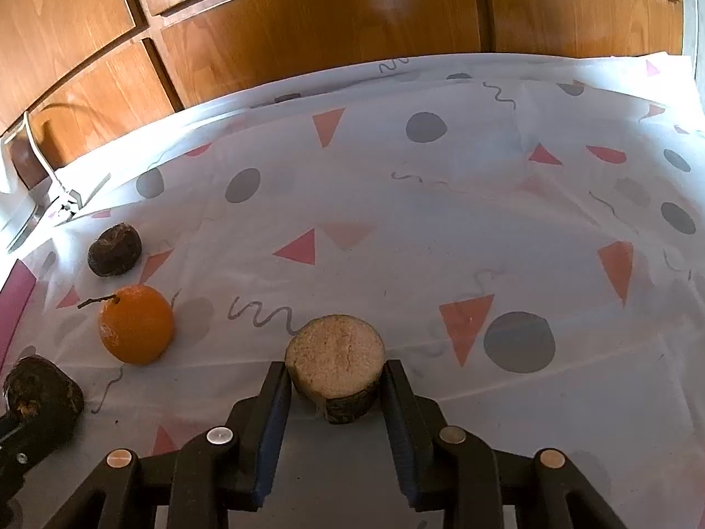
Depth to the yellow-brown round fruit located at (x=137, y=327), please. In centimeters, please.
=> Close to 13.7 cm.
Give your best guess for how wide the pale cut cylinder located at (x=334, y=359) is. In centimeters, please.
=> Best guess: 3.5 cm.
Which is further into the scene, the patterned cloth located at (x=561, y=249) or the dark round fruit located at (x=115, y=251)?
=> My answer is the dark round fruit.
